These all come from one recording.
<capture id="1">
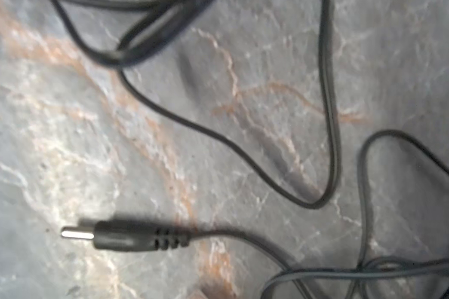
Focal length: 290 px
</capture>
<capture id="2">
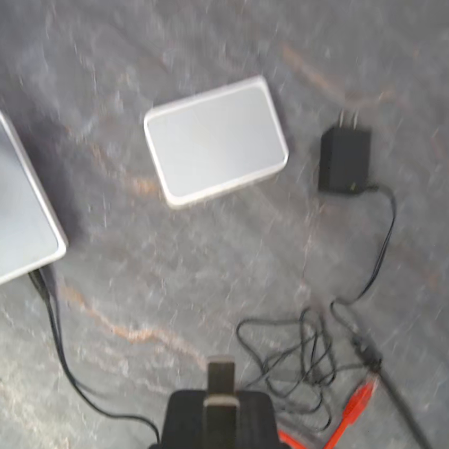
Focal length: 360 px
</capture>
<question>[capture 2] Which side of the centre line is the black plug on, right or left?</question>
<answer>right</answer>
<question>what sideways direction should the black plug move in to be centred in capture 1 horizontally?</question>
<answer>right</answer>
